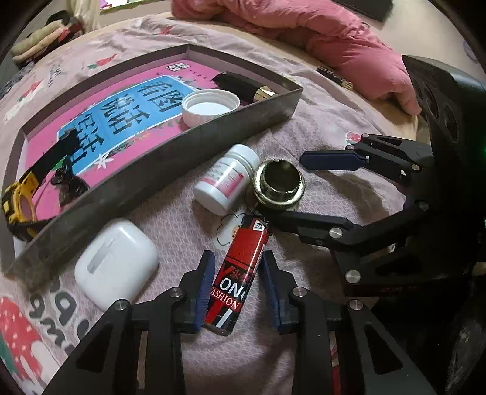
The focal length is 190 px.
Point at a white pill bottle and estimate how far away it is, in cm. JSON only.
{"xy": [226, 179], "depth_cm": 11.3}
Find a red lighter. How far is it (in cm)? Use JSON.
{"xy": [240, 273], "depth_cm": 10.4}
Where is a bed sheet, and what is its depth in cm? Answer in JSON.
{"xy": [349, 128], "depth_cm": 21.8}
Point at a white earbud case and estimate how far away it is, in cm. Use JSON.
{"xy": [117, 263], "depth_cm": 8.8}
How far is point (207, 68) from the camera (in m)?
0.216
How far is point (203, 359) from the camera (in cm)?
8.1
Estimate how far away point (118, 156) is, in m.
0.122
